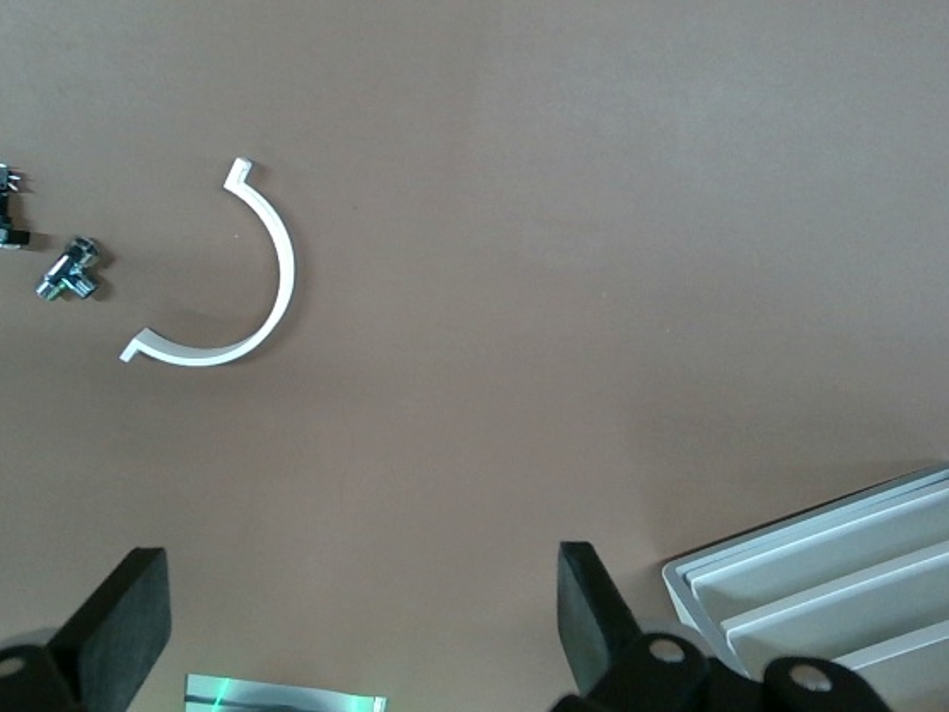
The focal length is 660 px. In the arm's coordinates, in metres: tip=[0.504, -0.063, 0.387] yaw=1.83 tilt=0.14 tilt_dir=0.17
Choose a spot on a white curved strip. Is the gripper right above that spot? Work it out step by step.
White curved strip: pixel (151, 344)
Going straight down, the gripper lands at: (401, 274)
Error right in the image: about -0.210 m
Error up in the image: about -0.052 m
Image right, in the arm's axes = (cos(yaw), sin(yaw)) = (cos(1.83), sin(1.83)) = (-0.256, 0.967)
Image up, in the arm's axes = (-sin(yaw), cos(yaw)) = (-0.967, -0.256)
Move = error right * image right + error up * image up = -0.210 * (-0.256, 0.967) + (-0.052) * (-0.967, -0.256) = (0.104, -0.190) m
New position = tip + move = (0.504, -0.063) + (0.104, -0.190) = (0.608, -0.253) m
Length of the move = sqrt(0.104^2 + (-0.190)^2) = 0.217 m
Lined up (within 0.02 m)? 0.217 >= 0.02, so no
